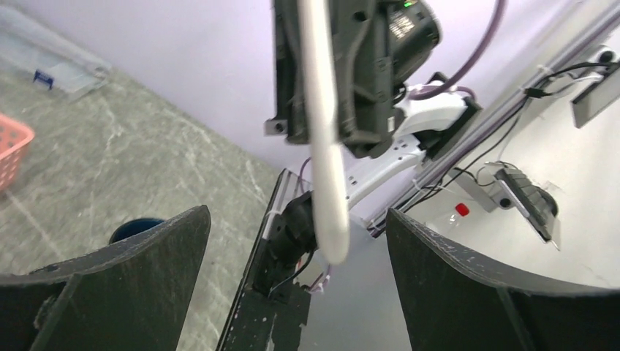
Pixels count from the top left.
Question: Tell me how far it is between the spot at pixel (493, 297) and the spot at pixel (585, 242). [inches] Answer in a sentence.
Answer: Going straight from the spot at pixel (493, 297) to the spot at pixel (585, 242) covers 49.3 inches.

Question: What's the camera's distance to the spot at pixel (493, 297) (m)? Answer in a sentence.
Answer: The camera sees the spot at pixel (493, 297) at a depth of 0.062 metres.

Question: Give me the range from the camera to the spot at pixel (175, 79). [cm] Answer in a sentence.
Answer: Measured from the camera, the spot at pixel (175, 79) is 74.3 centimetres away.

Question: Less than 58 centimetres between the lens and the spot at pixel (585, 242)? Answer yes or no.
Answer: no

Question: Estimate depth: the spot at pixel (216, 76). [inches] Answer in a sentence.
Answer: The spot at pixel (216, 76) has a depth from the camera of 28.8 inches.

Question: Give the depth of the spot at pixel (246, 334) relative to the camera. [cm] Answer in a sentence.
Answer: Measured from the camera, the spot at pixel (246, 334) is 45.7 centimetres away.

